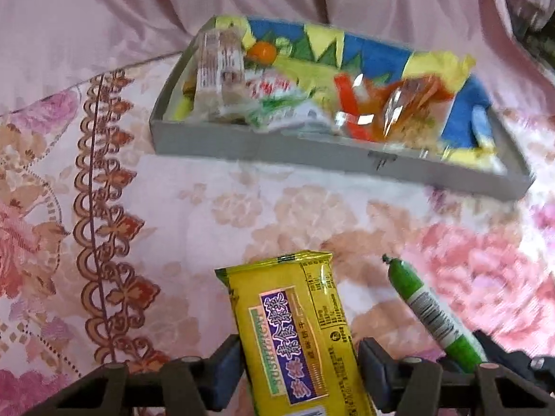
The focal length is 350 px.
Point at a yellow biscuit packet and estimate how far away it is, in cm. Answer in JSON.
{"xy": [308, 391], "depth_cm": 13.2}
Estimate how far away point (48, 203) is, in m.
0.21
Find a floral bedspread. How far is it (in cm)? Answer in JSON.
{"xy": [71, 248], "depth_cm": 19.8}
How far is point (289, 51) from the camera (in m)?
0.39
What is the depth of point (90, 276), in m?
0.19
